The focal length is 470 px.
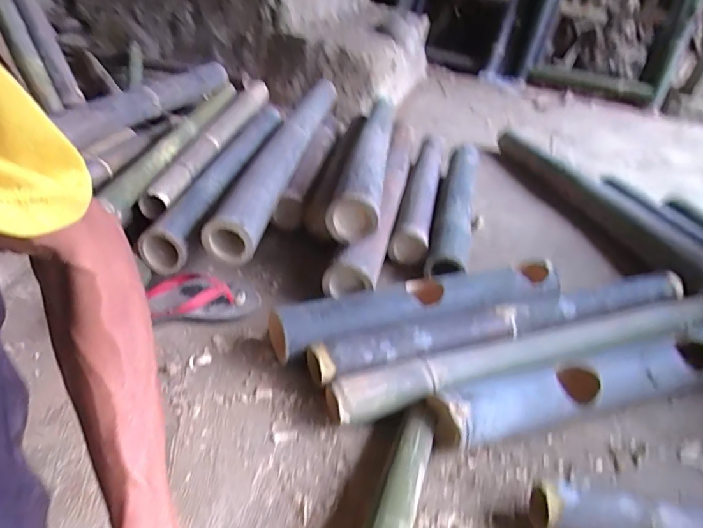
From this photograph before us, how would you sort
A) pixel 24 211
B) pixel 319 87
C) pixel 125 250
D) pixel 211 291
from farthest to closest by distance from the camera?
pixel 319 87, pixel 211 291, pixel 125 250, pixel 24 211

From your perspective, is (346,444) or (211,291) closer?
(346,444)

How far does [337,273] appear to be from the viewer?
0.713 meters

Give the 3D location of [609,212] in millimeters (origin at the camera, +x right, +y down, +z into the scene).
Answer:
(503, -99, 976)

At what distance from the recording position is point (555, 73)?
75.59 inches

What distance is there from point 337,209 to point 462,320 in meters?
0.249

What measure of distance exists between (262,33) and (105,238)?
1.600m

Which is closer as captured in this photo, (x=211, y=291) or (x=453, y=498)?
(x=453, y=498)

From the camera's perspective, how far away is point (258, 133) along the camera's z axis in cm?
102.3

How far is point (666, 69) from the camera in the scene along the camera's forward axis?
5.308ft

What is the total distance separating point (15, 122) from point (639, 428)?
0.701 m

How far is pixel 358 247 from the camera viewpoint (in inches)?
28.34

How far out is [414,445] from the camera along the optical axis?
0.505 meters

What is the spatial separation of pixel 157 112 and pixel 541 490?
115.3 centimetres

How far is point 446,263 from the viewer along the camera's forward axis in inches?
30.53

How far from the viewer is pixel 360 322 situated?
24.88 inches

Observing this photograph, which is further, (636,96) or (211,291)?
(636,96)

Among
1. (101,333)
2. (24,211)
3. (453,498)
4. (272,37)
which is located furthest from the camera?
(272,37)

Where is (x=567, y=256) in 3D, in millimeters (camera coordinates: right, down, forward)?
(433, -12, 991)

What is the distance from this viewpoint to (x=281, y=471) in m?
0.509

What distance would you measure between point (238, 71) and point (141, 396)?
1646mm

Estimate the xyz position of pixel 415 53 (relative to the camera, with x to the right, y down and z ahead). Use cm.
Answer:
(27.4, -92.5, 215.1)

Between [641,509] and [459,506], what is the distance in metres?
0.168
